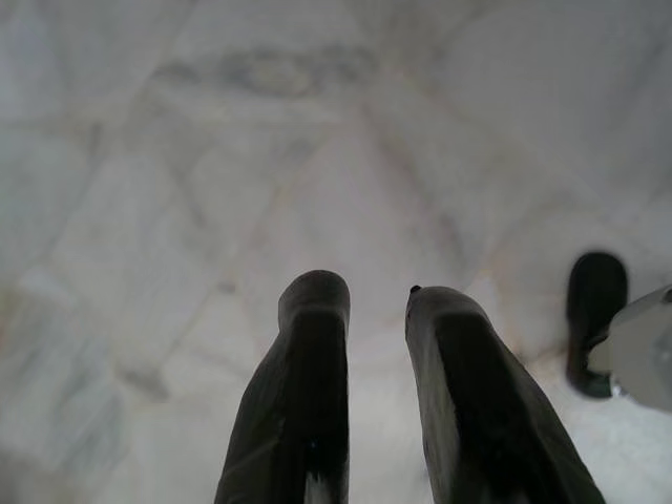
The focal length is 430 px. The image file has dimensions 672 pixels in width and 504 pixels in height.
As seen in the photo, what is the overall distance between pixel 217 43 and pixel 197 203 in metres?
0.30

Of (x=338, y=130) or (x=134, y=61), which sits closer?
(x=338, y=130)

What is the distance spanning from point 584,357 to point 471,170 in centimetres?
30.0

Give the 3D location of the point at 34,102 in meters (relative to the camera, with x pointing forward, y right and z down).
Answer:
(0.873, -0.633, -0.305)

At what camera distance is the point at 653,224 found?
0.58 m

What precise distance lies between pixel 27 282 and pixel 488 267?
0.91 metres

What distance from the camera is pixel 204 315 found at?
749 millimetres

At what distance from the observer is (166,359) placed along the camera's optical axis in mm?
784

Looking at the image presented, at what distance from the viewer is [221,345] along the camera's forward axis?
0.74m

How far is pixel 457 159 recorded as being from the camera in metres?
0.63

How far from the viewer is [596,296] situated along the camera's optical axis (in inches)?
22.48

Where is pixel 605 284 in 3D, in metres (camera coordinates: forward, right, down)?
(0.573, 0.357, 0.046)

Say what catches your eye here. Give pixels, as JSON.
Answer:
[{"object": "pale floor", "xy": [211, 158]}]

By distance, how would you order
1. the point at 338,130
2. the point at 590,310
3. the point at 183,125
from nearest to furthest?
the point at 590,310, the point at 338,130, the point at 183,125

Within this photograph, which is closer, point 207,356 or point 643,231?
point 643,231

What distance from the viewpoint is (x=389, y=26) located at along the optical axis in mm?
650

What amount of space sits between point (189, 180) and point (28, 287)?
0.45 meters

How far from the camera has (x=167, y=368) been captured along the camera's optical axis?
0.78m
